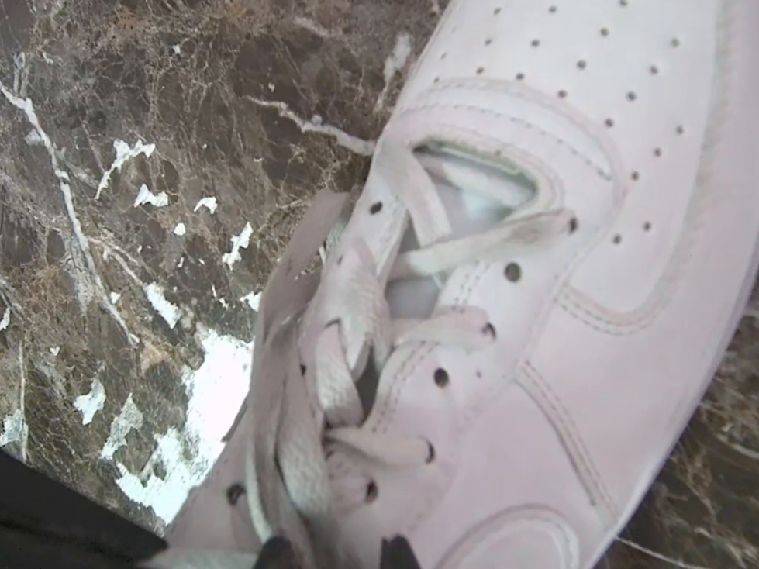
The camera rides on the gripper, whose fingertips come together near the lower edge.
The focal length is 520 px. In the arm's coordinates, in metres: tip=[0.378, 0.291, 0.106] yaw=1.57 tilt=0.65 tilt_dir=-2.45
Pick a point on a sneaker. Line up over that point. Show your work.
Sneaker: at (488, 360)
Spot straight below the gripper: (331, 568)
Offset right in the picture: about 0.024 m
Offset up in the picture: about 0.033 m
Picture right, in the arm's axes = (cos(yaw), sin(yaw)) = (cos(1.57), sin(1.57)) = (0.001, 1.000)
Picture up, in the arm's axes = (-sin(yaw), cos(yaw)) = (-1.000, 0.001)
Move = offset right * picture right + offset up * picture up = 0.024 * (0.001, 1.000) + 0.033 * (-1.000, 0.001) = (-0.033, 0.024) m
New position = tip + move = (0.378, 0.291) + (-0.033, 0.024) = (0.345, 0.315) m
Distance to move = sqrt((-0.033)^2 + 0.024^2) = 0.041 m
Lined up already (within 0.02 m)? 0.041 >= 0.02, so no
